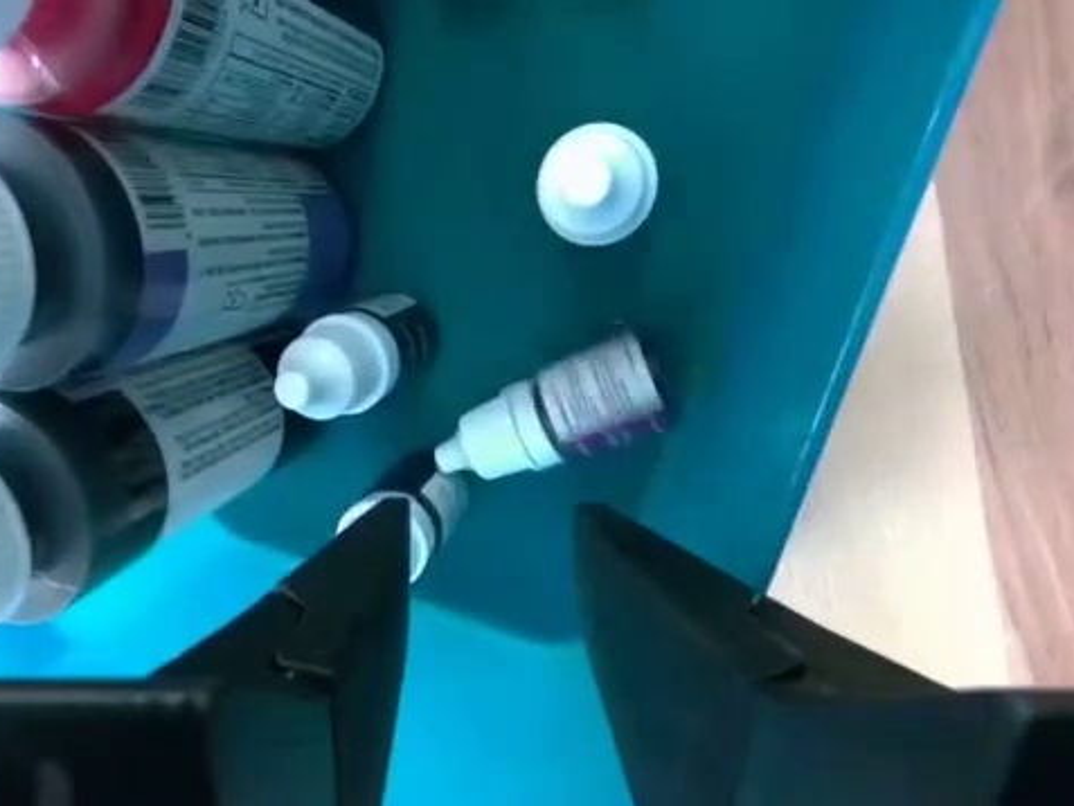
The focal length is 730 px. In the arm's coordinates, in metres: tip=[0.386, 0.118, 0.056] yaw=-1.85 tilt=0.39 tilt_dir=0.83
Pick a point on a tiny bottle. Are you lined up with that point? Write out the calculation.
Tiny bottle: pixel (552, 415)
Where the gripper would land: (564, 467)
Error right in the image ≈ 0.000 m
Error up in the image ≈ 0.014 m
Image right, in the arm's axes = (cos(yaw), sin(yaw)) = (cos(-1.85), sin(-1.85)) = (-0.276, -0.961)
Image up, in the arm's axes = (-sin(yaw), cos(yaw)) = (0.961, -0.276)
Move = error right × image right + error up × image up = 0.000 × (-0.276, -0.961) + 0.014 × (0.961, -0.276) = (0.013, -0.004) m
Target = tip + move = (0.386, 0.118) + (0.013, -0.004) = (0.399, 0.114) m
Distance to move = √(0.013² + (-0.004)²) = 0.014 m
Lined up (within 0.02 m)? 0.014 < 0.02, so yes
